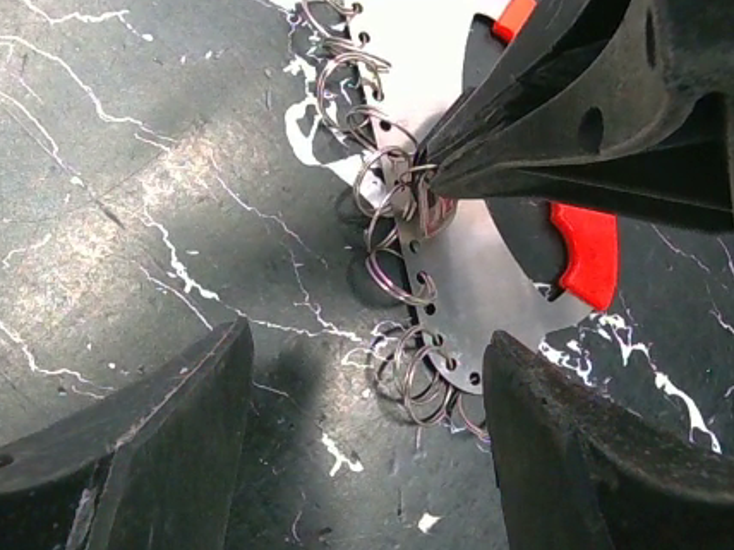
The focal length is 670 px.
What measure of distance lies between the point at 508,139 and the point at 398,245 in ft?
0.24

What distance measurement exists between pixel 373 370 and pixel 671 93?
0.450 ft

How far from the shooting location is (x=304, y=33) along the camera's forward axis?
21.1cm

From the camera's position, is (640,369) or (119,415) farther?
(640,369)

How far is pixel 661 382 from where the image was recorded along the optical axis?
243mm

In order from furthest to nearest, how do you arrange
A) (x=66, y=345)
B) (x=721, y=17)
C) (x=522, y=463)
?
(x=66, y=345), (x=522, y=463), (x=721, y=17)

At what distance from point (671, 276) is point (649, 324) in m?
0.02

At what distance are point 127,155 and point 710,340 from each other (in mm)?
217

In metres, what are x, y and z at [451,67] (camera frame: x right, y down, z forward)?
(0.029, -0.071, 0.228)

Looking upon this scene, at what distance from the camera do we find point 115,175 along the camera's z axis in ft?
0.60

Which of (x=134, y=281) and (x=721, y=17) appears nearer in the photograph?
(x=721, y=17)

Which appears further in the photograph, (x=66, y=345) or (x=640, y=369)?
(x=640, y=369)

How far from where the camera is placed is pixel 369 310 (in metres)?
0.20

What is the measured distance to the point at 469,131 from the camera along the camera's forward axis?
0.543 feet

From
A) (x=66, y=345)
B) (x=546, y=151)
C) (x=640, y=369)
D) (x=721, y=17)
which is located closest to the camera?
(x=721, y=17)

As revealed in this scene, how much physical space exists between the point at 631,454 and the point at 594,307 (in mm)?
164

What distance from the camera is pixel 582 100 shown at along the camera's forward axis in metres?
0.12

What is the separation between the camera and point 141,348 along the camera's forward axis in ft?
0.59

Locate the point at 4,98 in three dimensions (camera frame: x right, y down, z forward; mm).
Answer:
(-96, -47, 176)

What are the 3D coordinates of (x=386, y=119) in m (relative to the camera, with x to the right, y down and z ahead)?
(0.006, -0.050, 0.215)

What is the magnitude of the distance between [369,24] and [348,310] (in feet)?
0.31

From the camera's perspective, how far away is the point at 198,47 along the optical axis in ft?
0.65

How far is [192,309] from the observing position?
186 mm
